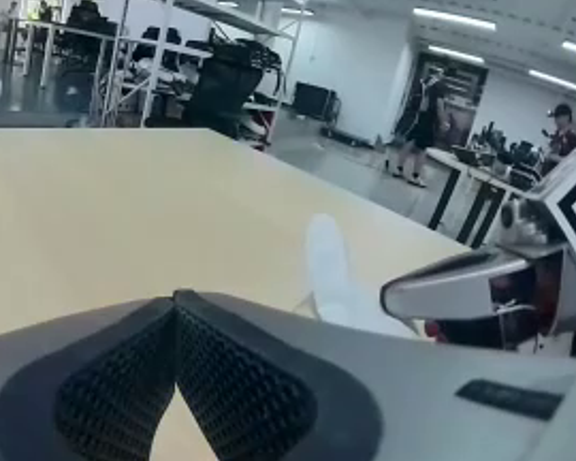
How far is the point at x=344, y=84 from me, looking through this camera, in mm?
approximately 5627 mm

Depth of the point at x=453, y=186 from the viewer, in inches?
approximately 106.7 in

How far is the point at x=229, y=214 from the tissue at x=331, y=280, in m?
approximately 0.314 m

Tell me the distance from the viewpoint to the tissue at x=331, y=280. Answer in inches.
approximately 9.4 in

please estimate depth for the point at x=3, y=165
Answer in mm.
approximately 353 mm

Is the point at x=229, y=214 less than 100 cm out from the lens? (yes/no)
yes

